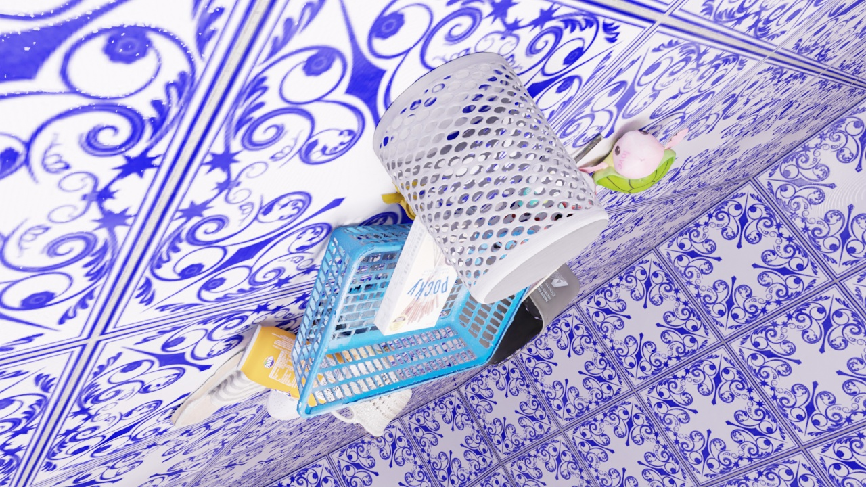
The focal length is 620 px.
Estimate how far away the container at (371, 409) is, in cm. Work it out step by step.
Edges: (333, 415), (412, 391)
Real size parallel to the image plane ≈ 17.5 cm
Size in the image = sqrt((412 - 333)^2 + (415 - 391)^2) = 83 px
Distance from the camera = focal length * real size / size in the image = 620 * 17.5 / 83 = 130.7 cm
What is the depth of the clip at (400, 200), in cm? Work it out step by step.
Edges: (396, 187), (415, 217)
Real size parallel to the image plane ≈ 4.1 cm
Size in the image = sqrt((415 - 396)^2 + (217 - 187)^2) = 36 px
Distance from the camera = focal length * real size / size in the image = 620 * 4.1 / 36 = 70.6 cm
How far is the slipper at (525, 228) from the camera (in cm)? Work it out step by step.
Edges: (497, 237), (553, 201)
Real size parallel to the image plane ≈ 11.1 cm
Size in the image = sqrt((553 - 497)^2 + (237 - 201)^2) = 67 px
Distance from the camera = focal length * real size / size in the image = 620 * 11.1 / 67 = 102.7 cm
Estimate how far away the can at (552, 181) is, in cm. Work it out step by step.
Edges: (511, 180), (583, 180)
Real size parallel to the image plane ≈ 10.6 cm
Size in the image = 583 - 511 = 72 px
Distance from the camera = focal length * real size / size in the image = 620 * 10.6 / 72 = 91.3 cm
